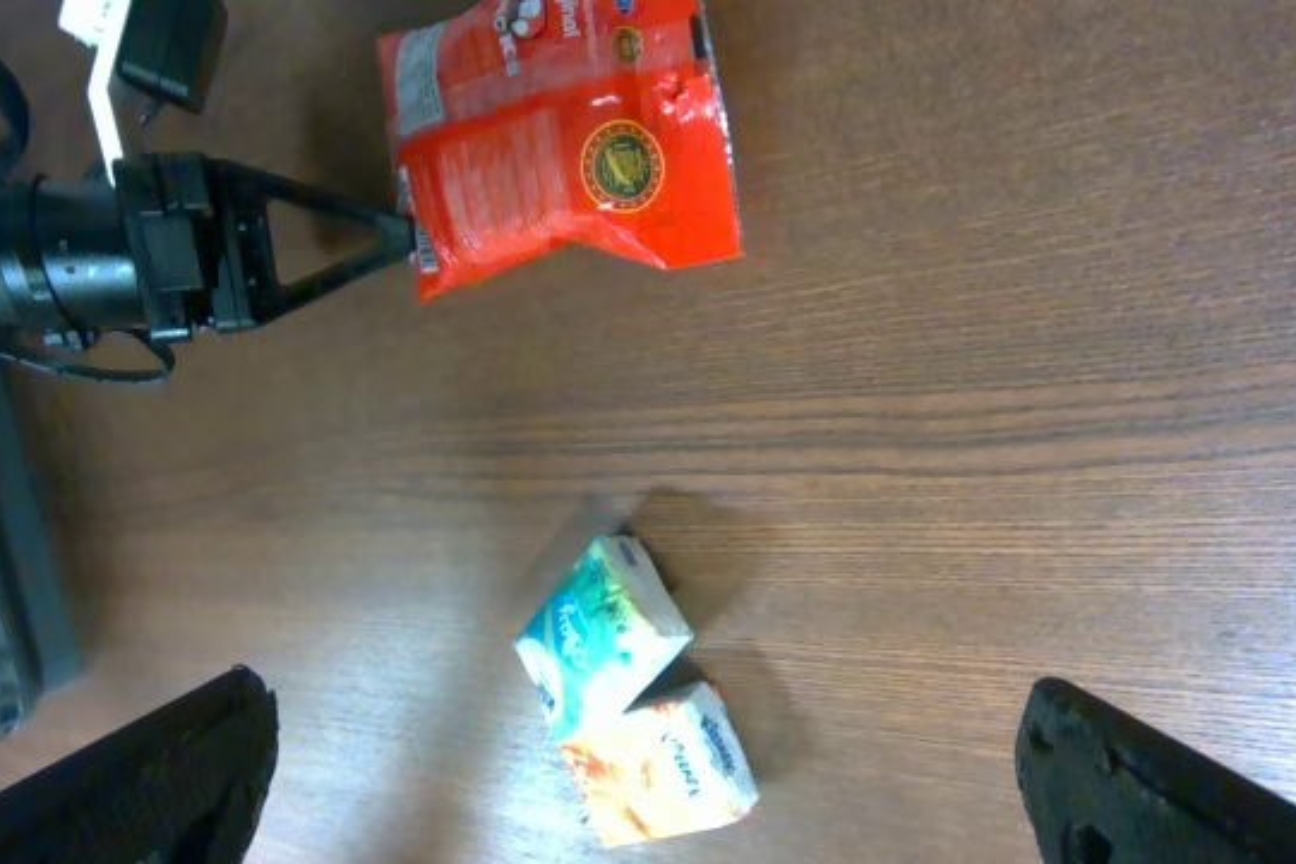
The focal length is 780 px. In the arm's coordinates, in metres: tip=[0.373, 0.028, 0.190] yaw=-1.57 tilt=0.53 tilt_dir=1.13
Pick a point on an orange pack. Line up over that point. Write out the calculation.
Orange pack: pixel (550, 94)
Spot straight below the gripper: (915, 428)
Offset right in the image ~ -0.124 m
Offset up in the image ~ 0.111 m
Image right, in the arm's axes = (cos(yaw), sin(yaw)) = (cos(-1.57), sin(-1.57)) = (0.001, -1.000)
Image up, in the arm's axes = (-sin(yaw), cos(yaw)) = (1.000, 0.001)
Move = offset right * image right + offset up * image up = -0.124 * (0.001, -1.000) + 0.111 * (1.000, 0.001) = (0.111, 0.124) m
Goal = tip + move = (0.373, 0.028) + (0.111, 0.124) = (0.484, 0.152) m
Length of the move = sqrt(0.111**2 + 0.124**2) = 0.166 m
Lined up already (within 0.02 m)? 0.166 >= 0.02, so no
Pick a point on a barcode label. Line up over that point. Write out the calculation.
Barcode label: pixel (418, 92)
Spot straight below the gripper: (915, 428)
Offset right in the image ~ -0.185 m
Offset up in the image ~ 0.117 m
Image right, in the arm's axes = (cos(yaw), sin(yaw)) = (cos(-1.57), sin(-1.57)) = (0.001, -1.000)
Image up, in the arm's axes = (-sin(yaw), cos(yaw)) = (1.000, 0.001)
Move = offset right * image right + offset up * image up = -0.185 * (0.001, -1.000) + 0.117 * (1.000, 0.001) = (0.117, 0.185) m
Goal = tip + move = (0.373, 0.028) + (0.117, 0.185) = (0.490, 0.213) m
Length of the move = sqrt(0.117**2 + 0.185**2) = 0.219 m
Lined up already (within 0.02 m)? 0.219 >= 0.02, so no
